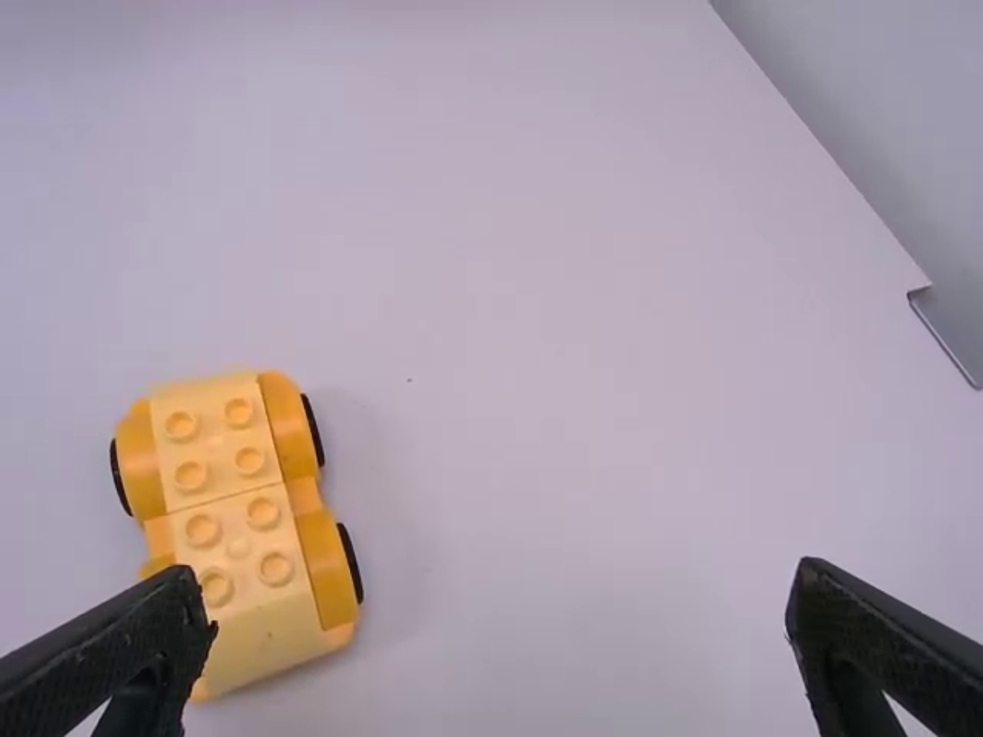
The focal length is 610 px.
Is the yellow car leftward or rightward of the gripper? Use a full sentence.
Relative to the gripper, the yellow car is on the left.
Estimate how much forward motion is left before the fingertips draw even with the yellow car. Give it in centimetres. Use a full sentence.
The yellow car lies ahead of the gripper tips, along the gripper axis, by 6.0cm.
